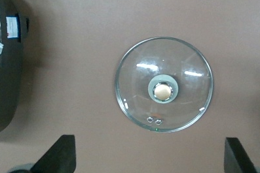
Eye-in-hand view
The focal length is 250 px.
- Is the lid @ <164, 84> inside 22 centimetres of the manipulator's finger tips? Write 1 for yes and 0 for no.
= 0
